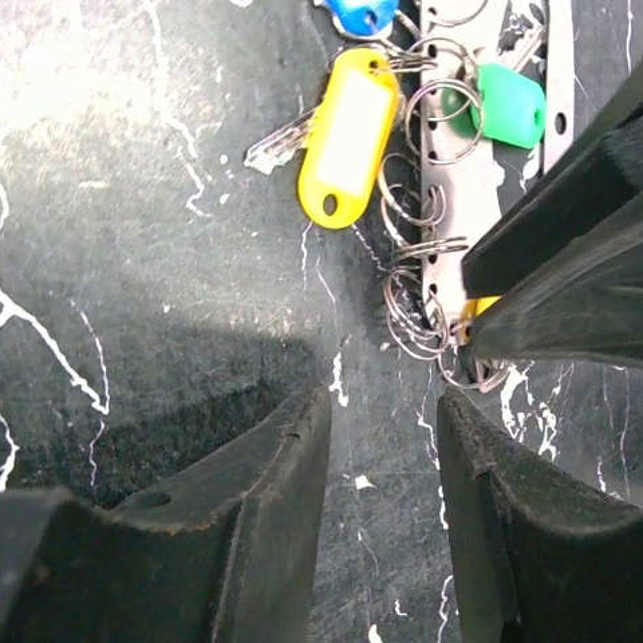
> Which direction should the small yellow tag at pixel column 355, row 117 be nudged, right or left, to bring it sideways toward the green key at pixel column 512, row 97 in the picture?
right
> To set a cup at the far left of the pair in the image, next to which object should it go, the green key at pixel column 512, row 97 or the small yellow tag at pixel column 355, row 117?
the small yellow tag
